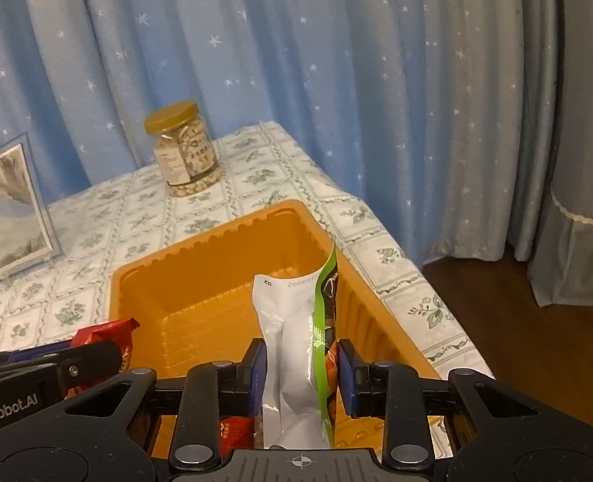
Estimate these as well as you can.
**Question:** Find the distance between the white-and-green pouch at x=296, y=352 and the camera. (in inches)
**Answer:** That's 5.2 in.

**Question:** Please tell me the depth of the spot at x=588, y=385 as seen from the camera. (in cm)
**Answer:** It's about 84.0 cm away.

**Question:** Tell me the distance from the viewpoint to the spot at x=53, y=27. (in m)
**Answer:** Estimated at 0.540 m.

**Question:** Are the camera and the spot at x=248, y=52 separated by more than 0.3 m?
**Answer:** yes

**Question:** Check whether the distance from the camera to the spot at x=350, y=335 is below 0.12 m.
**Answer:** no

